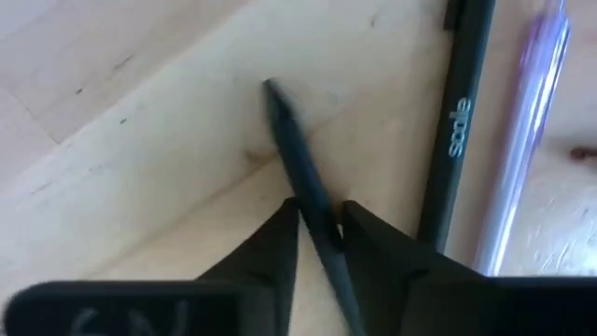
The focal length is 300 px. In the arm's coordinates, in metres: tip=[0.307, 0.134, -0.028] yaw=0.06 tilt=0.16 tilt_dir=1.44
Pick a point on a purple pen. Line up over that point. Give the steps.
Purple pen: at (527, 121)
Where the gripper would land: (326, 217)
Error right in the image ≈ 0.050 m
Error up in the image ≈ 0.036 m
Image right, in the arm's axes = (cos(yaw), sin(yaw)) = (cos(0.06), sin(0.06)) = (0.998, 0.060)
Image up, in the arm's axes = (-sin(yaw), cos(yaw)) = (-0.060, 0.998)
Move = error right * image right + error up * image up = 0.050 * (0.998, 0.060) + 0.036 * (-0.060, 0.998) = (0.048, 0.039) m
Goal = tip + move = (0.307, 0.134) + (0.048, 0.039) = (0.355, 0.173) m
Distance to move = sqrt(0.048^2 + 0.039^2) = 0.062 m
Lined up before moving (within 0.02 m)? 0.062 >= 0.02, so no
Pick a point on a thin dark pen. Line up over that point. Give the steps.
Thin dark pen: at (294, 160)
Where the gripper would land: (326, 217)
Error right in the image ≈ -0.012 m
Error up in the image ≈ 0.026 m
Image right, in the arm's axes = (cos(yaw), sin(yaw)) = (cos(0.06), sin(0.06)) = (0.998, 0.060)
Image up, in the arm's axes = (-sin(yaw), cos(yaw)) = (-0.060, 0.998)
Move = error right * image right + error up * image up = -0.012 * (0.998, 0.060) + 0.026 * (-0.060, 0.998) = (-0.014, 0.025) m
Goal = tip + move = (0.307, 0.134) + (-0.014, 0.025) = (0.293, 0.159) m
Distance to move = sqrt((-0.014)^2 + 0.025^2) = 0.029 m
Lined up before moving (within 0.02 m)? 0.029 >= 0.02, so no
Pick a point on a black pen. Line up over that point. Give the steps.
Black pen: at (458, 131)
Where the gripper would land: (326, 217)
Error right in the image ≈ 0.031 m
Error up in the image ≈ 0.033 m
Image right, in the arm's axes = (cos(yaw), sin(yaw)) = (cos(0.06), sin(0.06)) = (0.998, 0.060)
Image up, in the arm's axes = (-sin(yaw), cos(yaw)) = (-0.060, 0.998)
Move = error right * image right + error up * image up = 0.031 * (0.998, 0.060) + 0.033 * (-0.060, 0.998) = (0.029, 0.035) m
Goal = tip + move = (0.307, 0.134) + (0.029, 0.035) = (0.336, 0.169) m
Distance to move = sqrt(0.029^2 + 0.035^2) = 0.045 m
Lined up before moving (within 0.02 m)? 0.045 >= 0.02, so no
